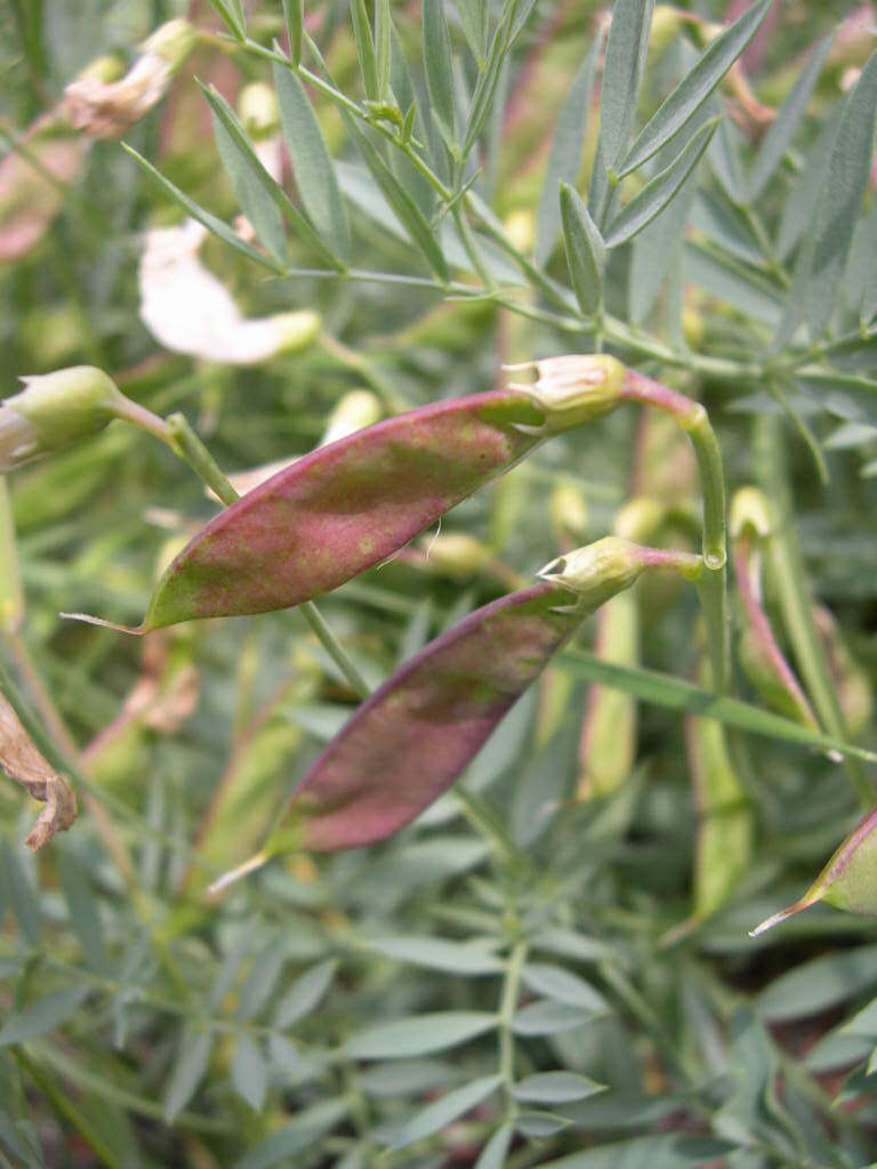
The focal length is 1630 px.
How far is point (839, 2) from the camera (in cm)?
14.3
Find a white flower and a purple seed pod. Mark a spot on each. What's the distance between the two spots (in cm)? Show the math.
White flower: pixel (207, 306), depth ≈ 11.1 cm
Purple seed pod: pixel (369, 494), depth ≈ 8.0 cm
Gap in the image plane ≈ 1.9 cm
Depth gap = 11.1 - 8.0 = 3.1 cm
Distance = √(gap in the image plane² + depth gap²) = √(1.9² + 3.1²) = 3.6 cm
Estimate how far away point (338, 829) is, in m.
0.09
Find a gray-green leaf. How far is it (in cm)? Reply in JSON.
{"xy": [565, 154], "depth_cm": 9.7}
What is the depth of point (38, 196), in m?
0.13
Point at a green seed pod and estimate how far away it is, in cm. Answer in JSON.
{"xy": [754, 614], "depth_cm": 9.9}
